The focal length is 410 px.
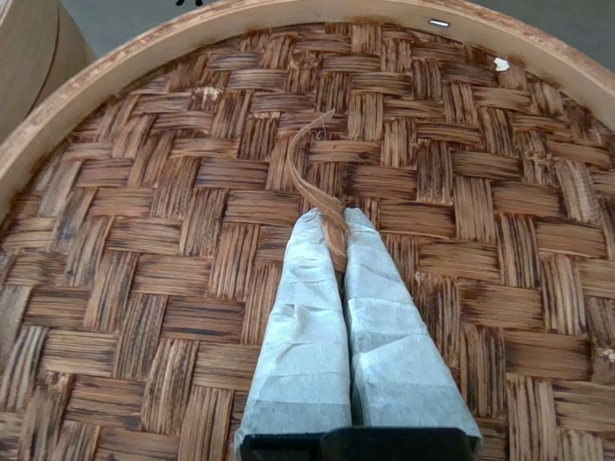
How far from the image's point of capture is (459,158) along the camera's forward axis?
0.522 ft

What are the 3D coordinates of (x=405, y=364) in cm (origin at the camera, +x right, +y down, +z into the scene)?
(1.8, 2.5, 7.8)

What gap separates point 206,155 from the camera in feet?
0.541

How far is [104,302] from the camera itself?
0.140 m

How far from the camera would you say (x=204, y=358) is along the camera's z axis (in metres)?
0.129

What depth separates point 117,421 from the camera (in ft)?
0.404

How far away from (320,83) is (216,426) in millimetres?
139

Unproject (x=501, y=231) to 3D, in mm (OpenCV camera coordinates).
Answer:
(67, 0, 144)

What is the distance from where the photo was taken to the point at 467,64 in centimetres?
18.3

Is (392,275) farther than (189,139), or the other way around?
(189,139)

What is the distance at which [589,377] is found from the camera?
4.84 inches

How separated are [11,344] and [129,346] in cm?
4.3

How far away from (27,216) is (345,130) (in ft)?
0.427

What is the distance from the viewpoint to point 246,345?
0.428ft

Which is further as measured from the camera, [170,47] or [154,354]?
[170,47]

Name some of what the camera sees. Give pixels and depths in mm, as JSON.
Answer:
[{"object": "thin bamboo strip", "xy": [303, 161], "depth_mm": 161}]

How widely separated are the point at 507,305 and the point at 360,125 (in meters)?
0.086
